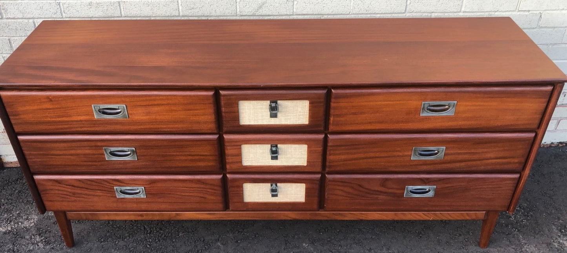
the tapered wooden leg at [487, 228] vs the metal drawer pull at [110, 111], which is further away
The farther one is the tapered wooden leg.
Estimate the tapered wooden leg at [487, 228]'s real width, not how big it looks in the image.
It's about 0.04 meters across.
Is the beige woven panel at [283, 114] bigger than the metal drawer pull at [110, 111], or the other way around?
The beige woven panel is bigger.
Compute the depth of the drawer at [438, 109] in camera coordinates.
Estimated at 1.95 meters.
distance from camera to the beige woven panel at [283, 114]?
Its depth is about 1.96 meters.
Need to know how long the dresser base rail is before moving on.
It comes to about 1.48 meters.
